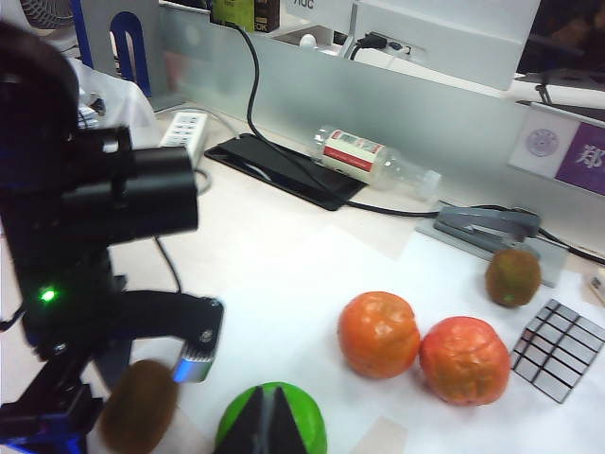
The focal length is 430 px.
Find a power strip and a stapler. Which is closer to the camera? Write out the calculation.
Power strip: pixel (185, 131), depth ≈ 70.3 cm
Stapler: pixel (494, 231), depth ≈ 55.7 cm
Compare the depths: 55.7 < 70.3
Answer: stapler
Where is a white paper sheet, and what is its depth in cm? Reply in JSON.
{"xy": [278, 336], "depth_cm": 43.8}
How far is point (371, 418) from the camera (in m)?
0.375
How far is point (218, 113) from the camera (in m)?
0.860
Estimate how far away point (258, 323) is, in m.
0.450
